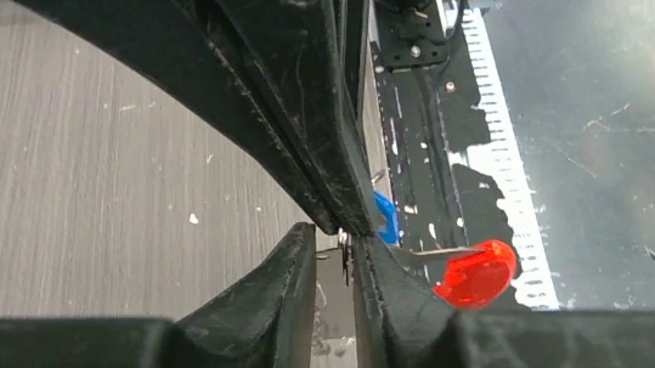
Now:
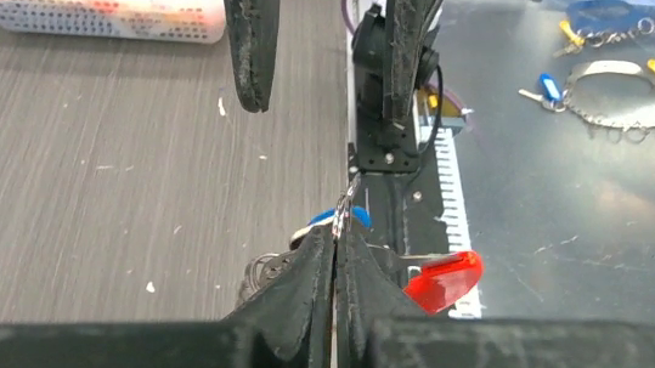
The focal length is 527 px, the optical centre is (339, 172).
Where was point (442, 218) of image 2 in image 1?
[480, 105]
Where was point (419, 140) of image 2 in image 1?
[446, 26]
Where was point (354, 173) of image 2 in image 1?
[381, 72]
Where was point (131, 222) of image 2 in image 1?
[164, 158]
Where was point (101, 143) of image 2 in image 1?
[120, 84]
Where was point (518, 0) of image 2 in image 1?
out of view
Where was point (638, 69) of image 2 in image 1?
out of view
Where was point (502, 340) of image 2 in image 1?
on the gripper
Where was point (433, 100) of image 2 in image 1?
out of view
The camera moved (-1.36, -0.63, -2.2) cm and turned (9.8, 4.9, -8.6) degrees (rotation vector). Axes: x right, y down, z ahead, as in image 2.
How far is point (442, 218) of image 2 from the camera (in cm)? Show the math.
Same point in image 1: (480, 105)
Lens distortion: small
Corrected for the turn = (480, 105) rotated by (-9.8, -4.9, 8.6) degrees = (434, 214)
Parallax in x = 434 - 442 = -8 px, too small to triangulate
Depth by eye ≈ 57.0 cm
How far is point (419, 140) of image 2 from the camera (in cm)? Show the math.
Same point in image 1: (446, 26)
Lens distortion: small
Corrected for the turn = (446, 26) rotated by (-9.8, -4.9, 8.6) degrees = (410, 134)
Parallax in x = 410 - 419 = -9 px, too small to triangulate
Depth by eye ≈ 63.0 cm
